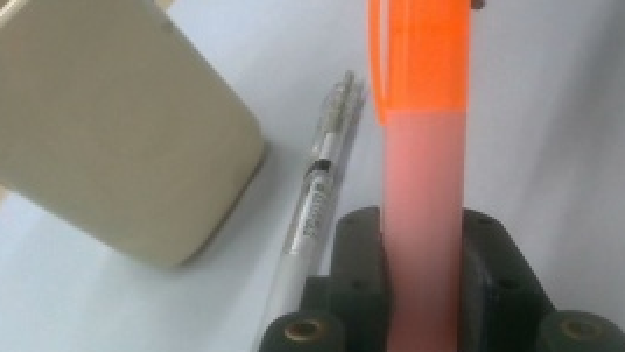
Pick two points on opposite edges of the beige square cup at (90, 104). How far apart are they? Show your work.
Actual size ≈ 7.8 cm
Endpoints: (8, 187), (171, 24)
Size in the image = √((171 − 8)² + (187 − 24)²) = 231 px
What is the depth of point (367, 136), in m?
0.213
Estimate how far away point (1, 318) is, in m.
0.263
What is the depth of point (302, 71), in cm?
26.2
